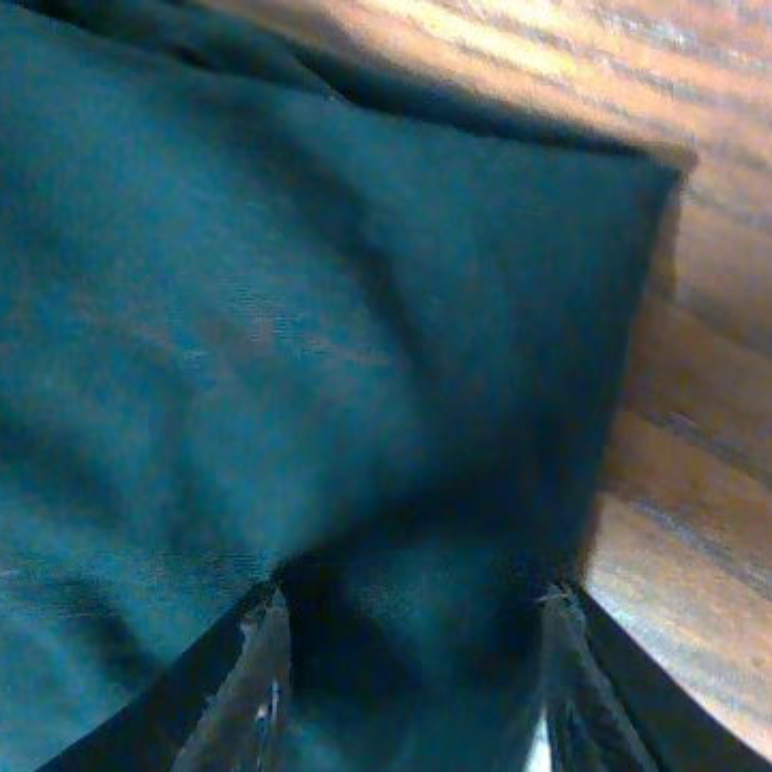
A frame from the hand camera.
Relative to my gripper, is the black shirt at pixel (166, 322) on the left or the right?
left
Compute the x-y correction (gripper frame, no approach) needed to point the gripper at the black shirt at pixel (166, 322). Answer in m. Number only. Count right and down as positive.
-0.045, -0.029
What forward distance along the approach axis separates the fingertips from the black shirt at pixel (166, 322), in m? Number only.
0.046
